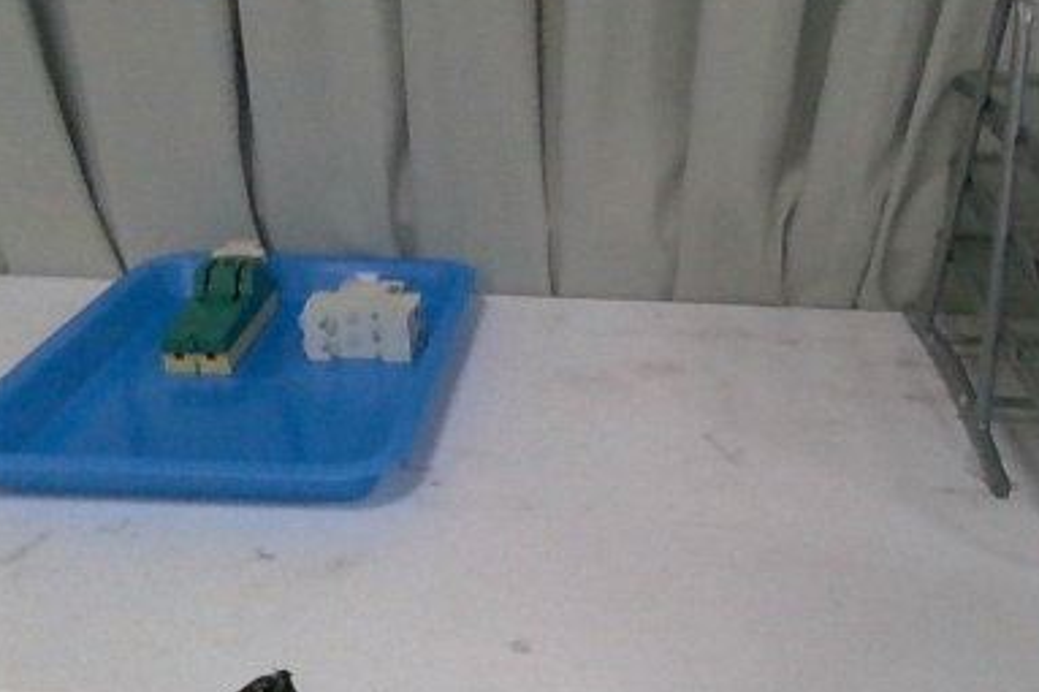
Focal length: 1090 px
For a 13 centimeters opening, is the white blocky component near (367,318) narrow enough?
Yes.
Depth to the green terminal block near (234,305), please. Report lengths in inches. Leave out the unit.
29.5
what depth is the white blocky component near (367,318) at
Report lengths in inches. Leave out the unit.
28.8
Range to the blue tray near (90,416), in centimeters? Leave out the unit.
67.2
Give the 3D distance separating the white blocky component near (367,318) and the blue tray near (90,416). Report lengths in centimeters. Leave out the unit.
18.3
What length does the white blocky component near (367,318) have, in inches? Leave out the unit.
3.2
